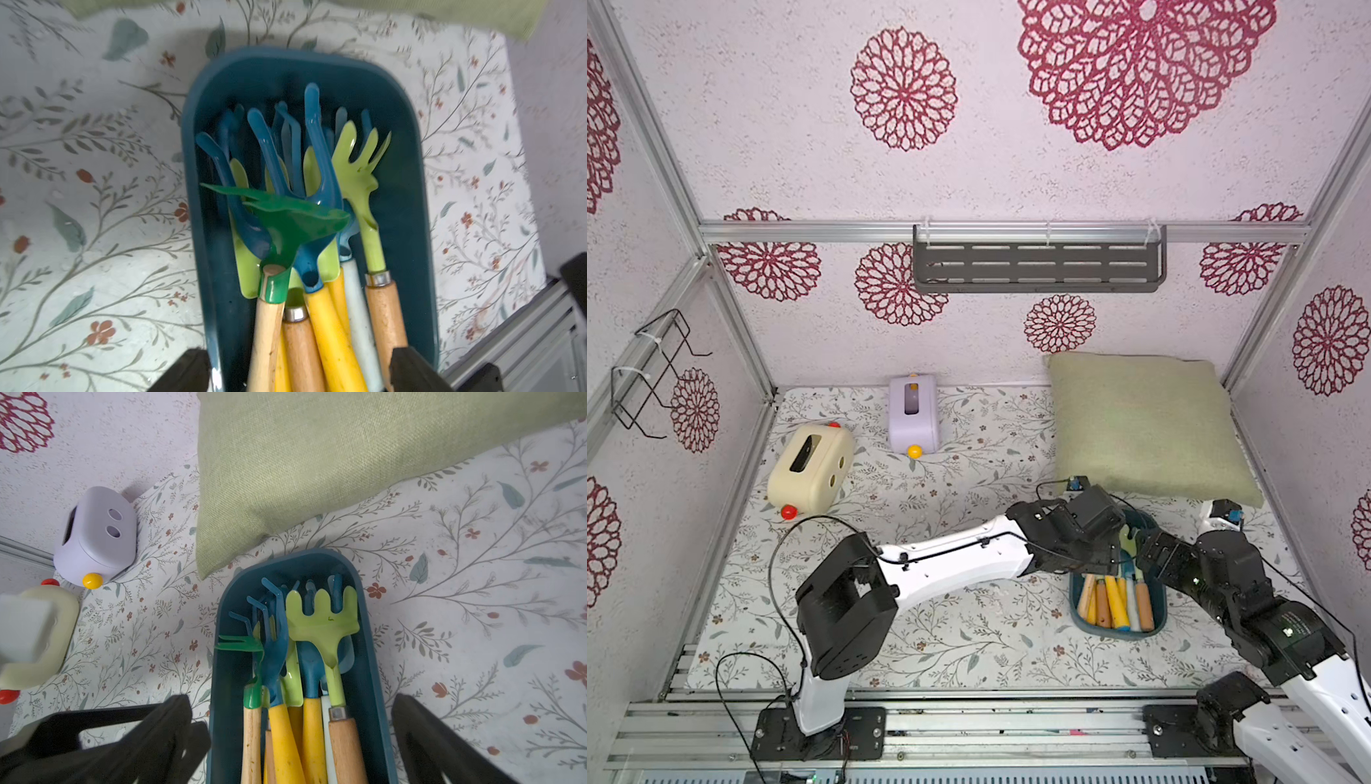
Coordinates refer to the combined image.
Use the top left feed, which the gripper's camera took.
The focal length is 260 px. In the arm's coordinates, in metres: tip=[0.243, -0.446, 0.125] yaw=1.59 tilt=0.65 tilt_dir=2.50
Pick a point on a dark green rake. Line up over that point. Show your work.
Dark green rake: at (294, 217)
Going straight down, the gripper lands at: (260, 308)
Offset right in the picture ≈ 0.015 m
Offset up in the picture ≈ 0.050 m
Picture right, in the arm's axes = (cos(yaw), sin(yaw)) = (cos(1.59), sin(1.59)) = (-0.019, 1.000)
Picture up, in the arm's axes = (-sin(yaw), cos(yaw)) = (-1.000, -0.019)
Move = offset right · picture right + offset up · picture up = 0.015 · (-0.019, 1.000) + 0.050 · (-1.000, -0.019) = (-0.050, 0.014) m
Goal = tip + move = (0.243, -0.446) + (-0.050, 0.014) = (0.193, -0.432) m
Distance to move = √((-0.050)² + 0.014²) = 0.052 m
Lined up before the move (within 0.02 m)? 0.052 ≥ 0.02, so no
